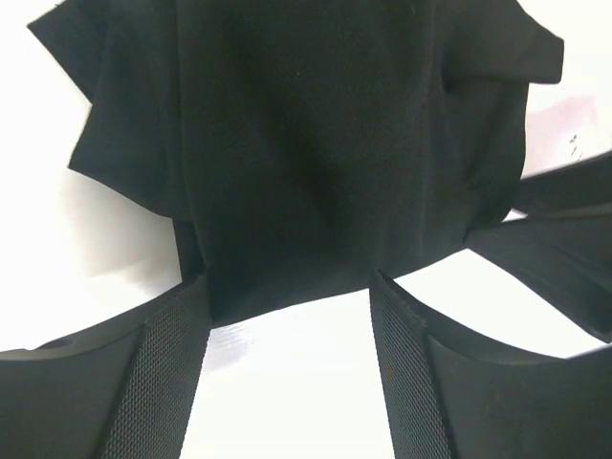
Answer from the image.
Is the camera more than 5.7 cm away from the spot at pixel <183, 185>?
Yes.

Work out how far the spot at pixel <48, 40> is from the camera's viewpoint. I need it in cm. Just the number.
12.6

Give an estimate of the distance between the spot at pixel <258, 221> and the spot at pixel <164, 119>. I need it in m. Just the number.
0.049

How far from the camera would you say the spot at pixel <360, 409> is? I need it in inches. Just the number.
9.7

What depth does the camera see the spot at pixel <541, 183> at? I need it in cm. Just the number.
25.6

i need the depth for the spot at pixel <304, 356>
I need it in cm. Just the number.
21.3

